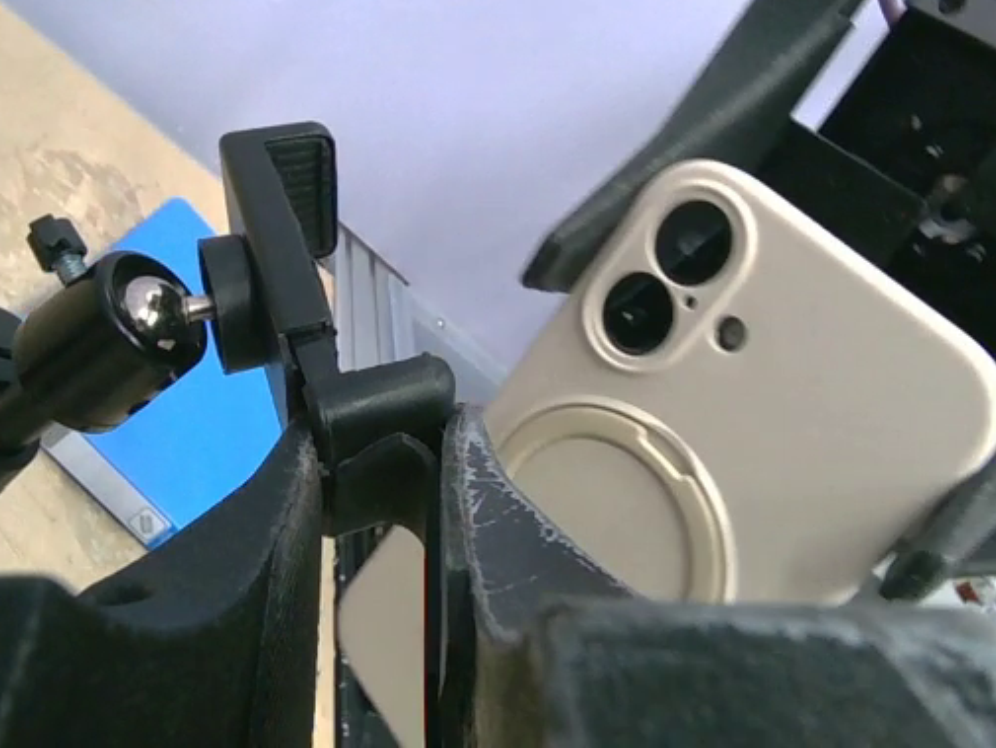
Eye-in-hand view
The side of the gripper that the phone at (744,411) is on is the right.
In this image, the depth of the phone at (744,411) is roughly 15.3 cm.
